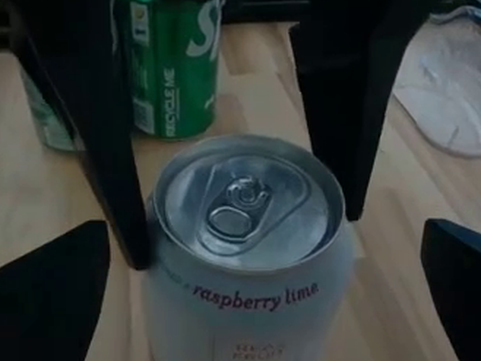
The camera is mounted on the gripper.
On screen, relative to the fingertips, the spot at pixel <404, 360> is lower.
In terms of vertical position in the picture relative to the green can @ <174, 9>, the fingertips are further down.
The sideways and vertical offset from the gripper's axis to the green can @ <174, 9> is 3.1 centimetres to the left and 4.0 centimetres up.
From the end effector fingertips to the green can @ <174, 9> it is 19.5 centimetres.
